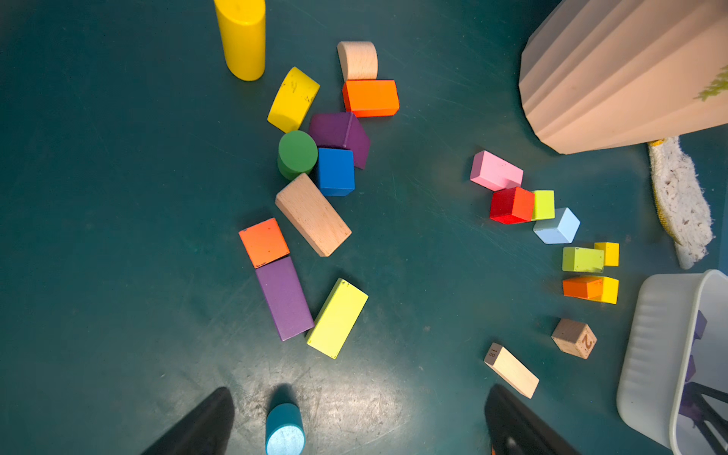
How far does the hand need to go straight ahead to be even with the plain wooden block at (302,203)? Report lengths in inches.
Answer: It's 5.1in.
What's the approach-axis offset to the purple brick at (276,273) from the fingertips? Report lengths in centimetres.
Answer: That'd be 11.3cm.
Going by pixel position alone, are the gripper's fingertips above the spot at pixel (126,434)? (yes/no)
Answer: Yes.
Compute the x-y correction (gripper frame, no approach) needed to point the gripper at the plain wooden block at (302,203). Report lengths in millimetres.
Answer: Move the gripper 44mm left and 27mm up.
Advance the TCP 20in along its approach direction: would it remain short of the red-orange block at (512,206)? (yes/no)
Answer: no
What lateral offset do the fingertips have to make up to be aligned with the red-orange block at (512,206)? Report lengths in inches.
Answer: For the red-orange block at (512,206): 6.3in right.
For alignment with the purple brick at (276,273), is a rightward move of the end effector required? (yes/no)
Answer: no
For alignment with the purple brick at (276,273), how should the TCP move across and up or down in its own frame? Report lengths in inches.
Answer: Go 2.6in left and 0.9in down.
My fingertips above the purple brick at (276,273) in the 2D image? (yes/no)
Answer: No.
